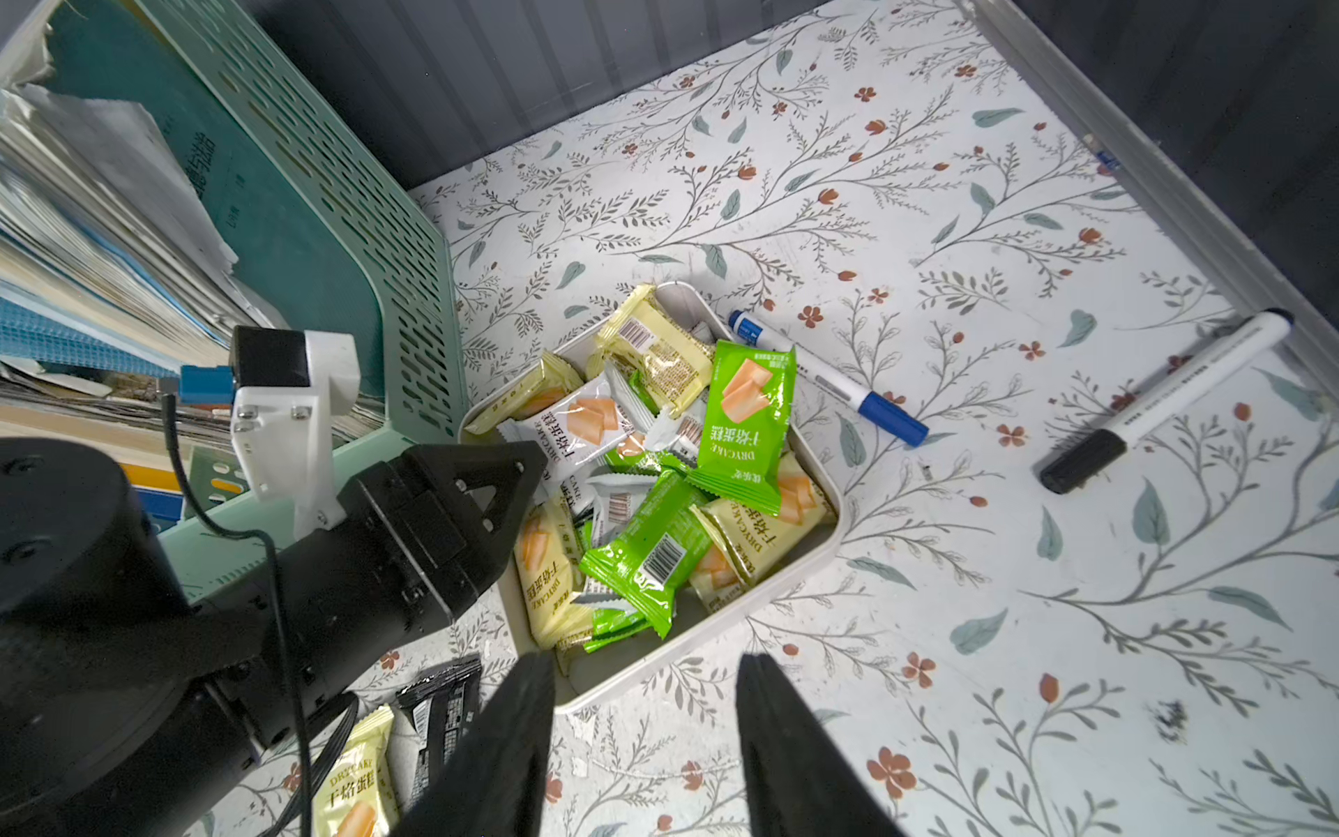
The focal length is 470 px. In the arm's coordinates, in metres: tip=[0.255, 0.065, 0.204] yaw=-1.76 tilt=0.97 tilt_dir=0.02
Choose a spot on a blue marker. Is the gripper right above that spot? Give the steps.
Blue marker: pixel (825, 375)
Where the gripper would land: (754, 674)
Gap right in the image ≈ 0.061 m
Gap up in the image ≈ 0.159 m
Image right, in the arm's axes = (cos(yaw), sin(yaw)) = (cos(-1.76), sin(-1.76)) = (-0.188, -0.982)
Image up, in the arm's axes = (-sin(yaw), cos(yaw)) = (0.982, -0.188)
Move = gap right · image right + gap up · image up = 0.061 · (-0.188, -0.982) + 0.159 · (0.982, -0.188) = (0.145, -0.090) m
Goal = tip + move = (0.255, 0.065) + (0.145, -0.090) = (0.400, -0.025) m
Distance to move = √(0.145² + (-0.090)²) = 0.171 m
Lined up (within 0.02 m)? 0.171 ≥ 0.02, so no
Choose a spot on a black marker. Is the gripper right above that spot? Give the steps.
Black marker: pixel (1161, 397)
Where the gripper would land: (754, 674)
Gap right in the image ≈ 0.221 m
Gap up in the image ≈ 0.122 m
Image right, in the arm's axes = (cos(yaw), sin(yaw)) = (cos(-1.76), sin(-1.76)) = (-0.188, -0.982)
Image up, in the arm's axes = (-sin(yaw), cos(yaw)) = (0.982, -0.188)
Move = gap right · image right + gap up · image up = 0.221 · (-0.188, -0.982) + 0.122 · (0.982, -0.188) = (0.078, -0.240) m
Goal = tip + move = (0.255, 0.065) + (0.078, -0.240) = (0.333, -0.175) m
Distance to move = √(0.078² + (-0.240)²) = 0.252 m
Lined up (within 0.02 m)? 0.252 ≥ 0.02, so no
